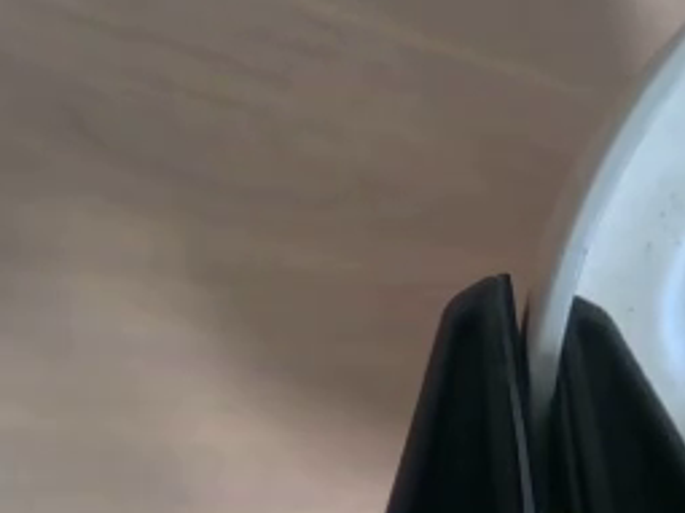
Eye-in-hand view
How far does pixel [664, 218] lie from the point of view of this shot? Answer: 15.9 cm
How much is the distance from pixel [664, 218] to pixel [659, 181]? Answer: 1.1 cm
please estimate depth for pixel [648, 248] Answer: 15.9 cm
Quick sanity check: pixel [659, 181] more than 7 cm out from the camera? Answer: yes
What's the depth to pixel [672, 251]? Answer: 16.4 cm
